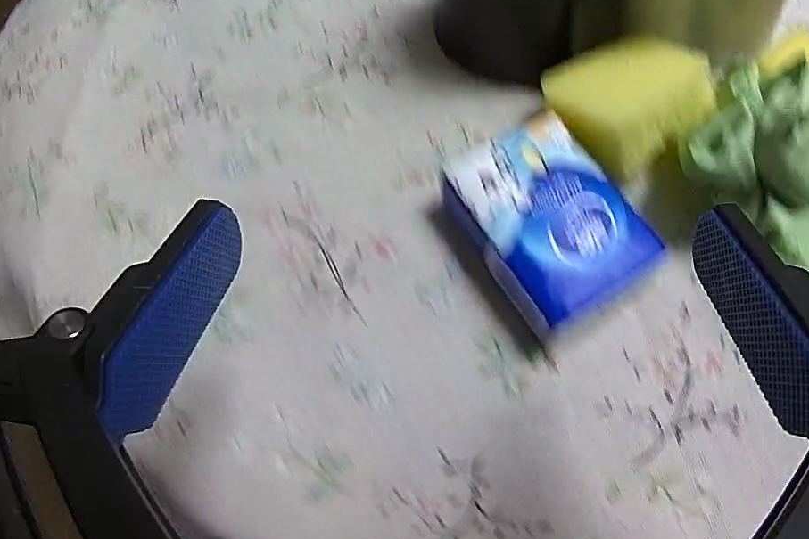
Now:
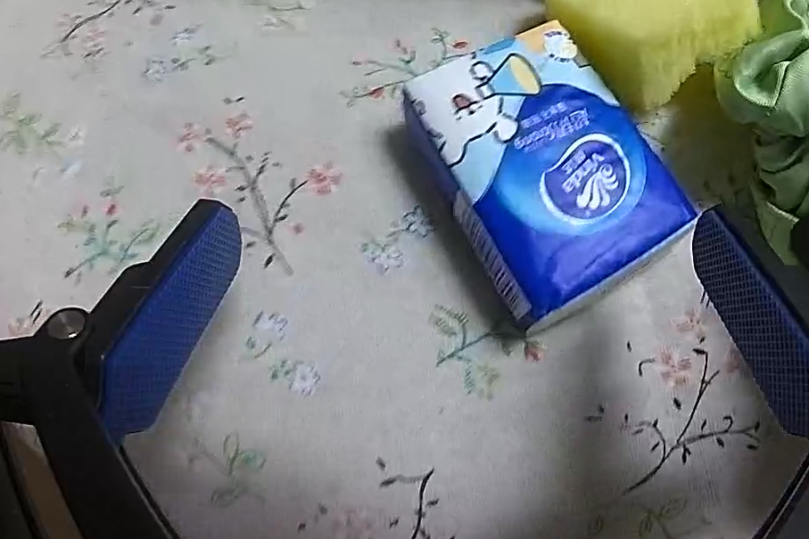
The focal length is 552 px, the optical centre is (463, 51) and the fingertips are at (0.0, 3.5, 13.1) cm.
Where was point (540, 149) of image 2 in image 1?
[548, 212]
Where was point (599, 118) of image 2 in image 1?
[590, 186]
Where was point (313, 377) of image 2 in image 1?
[385, 394]
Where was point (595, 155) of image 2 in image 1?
[589, 214]
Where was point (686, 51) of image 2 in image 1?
[654, 131]
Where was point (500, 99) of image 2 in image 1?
[515, 176]
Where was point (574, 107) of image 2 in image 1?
[571, 179]
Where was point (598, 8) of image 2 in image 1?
[584, 101]
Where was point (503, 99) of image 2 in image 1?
[517, 176]
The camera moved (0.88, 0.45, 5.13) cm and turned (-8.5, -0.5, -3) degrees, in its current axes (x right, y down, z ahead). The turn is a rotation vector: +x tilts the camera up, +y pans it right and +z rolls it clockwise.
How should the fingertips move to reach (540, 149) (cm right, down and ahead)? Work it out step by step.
Match in image 1: (548, 212)
Lens distortion: too large to triangulate
Depth by eye ≈ 13.7 cm
Right of the camera = (x - centre x) · depth / focal length = (540 - 463) · 13.7 / 552 = 1.9 cm
Down from the camera = (y - centre y) · depth / focal length = (149 - 51) · 13.7 / 552 = 2.4 cm
From the fingertips = (right, down, depth) - fingertips = (1.9, 2.4, 13.7) - (0.0, 3.5, 13.1) = (1.9, -1.1, 0.6) cm
Between the fingers? maybe
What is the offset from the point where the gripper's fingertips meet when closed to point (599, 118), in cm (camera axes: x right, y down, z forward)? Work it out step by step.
Match in image 1: (590, 186)
Lens distortion: too large to triangulate
Depth by eye ≈ 14.3 cm
Right of the camera = (x - centre x) · depth / focal length = (599 - 463) · 14.3 / 552 = 3.5 cm
Down from the camera = (y - centre y) · depth / focal length = (118 - 51) · 14.3 / 552 = 1.7 cm
From the fingertips = (right, down, depth) - fingertips = (3.5, 1.7, 14.3) - (0.0, 3.5, 13.1) = (3.5, -1.8, 1.2) cm
Between the fingers? no
